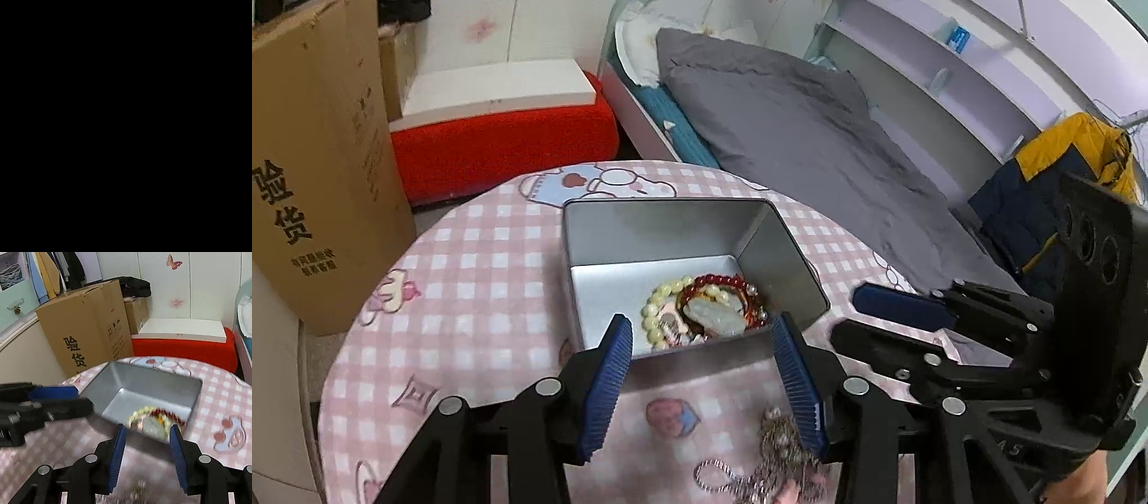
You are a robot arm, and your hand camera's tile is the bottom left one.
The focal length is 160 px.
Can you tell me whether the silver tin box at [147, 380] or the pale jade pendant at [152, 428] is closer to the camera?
The pale jade pendant.

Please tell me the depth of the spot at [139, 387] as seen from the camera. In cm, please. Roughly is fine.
Roughly 26 cm.

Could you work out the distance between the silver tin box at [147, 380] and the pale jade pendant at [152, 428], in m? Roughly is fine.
Roughly 0.07 m.

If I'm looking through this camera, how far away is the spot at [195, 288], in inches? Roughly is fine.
Roughly 41 in.

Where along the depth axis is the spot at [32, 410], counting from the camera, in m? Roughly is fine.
Roughly 0.10 m.

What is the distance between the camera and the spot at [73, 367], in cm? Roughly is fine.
Roughly 106 cm.

